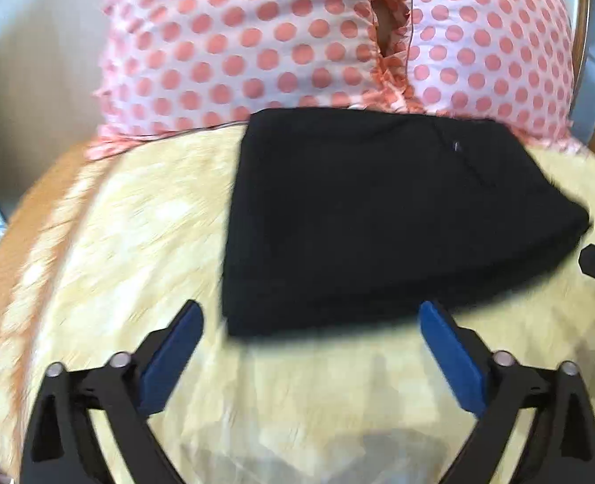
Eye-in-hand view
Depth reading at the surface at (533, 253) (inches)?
6.5
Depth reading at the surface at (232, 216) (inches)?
7.9
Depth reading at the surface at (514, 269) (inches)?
6.3
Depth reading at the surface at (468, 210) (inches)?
7.6
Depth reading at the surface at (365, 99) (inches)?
13.0
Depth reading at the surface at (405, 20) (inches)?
12.4
